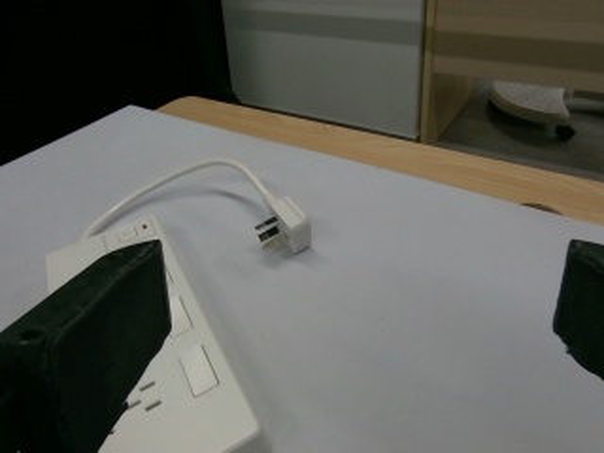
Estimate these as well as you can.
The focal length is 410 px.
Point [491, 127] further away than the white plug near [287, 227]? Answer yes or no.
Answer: Yes.
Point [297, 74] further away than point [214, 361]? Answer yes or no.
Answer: Yes.
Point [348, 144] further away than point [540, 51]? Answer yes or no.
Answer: No.
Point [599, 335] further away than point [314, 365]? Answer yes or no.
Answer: No.
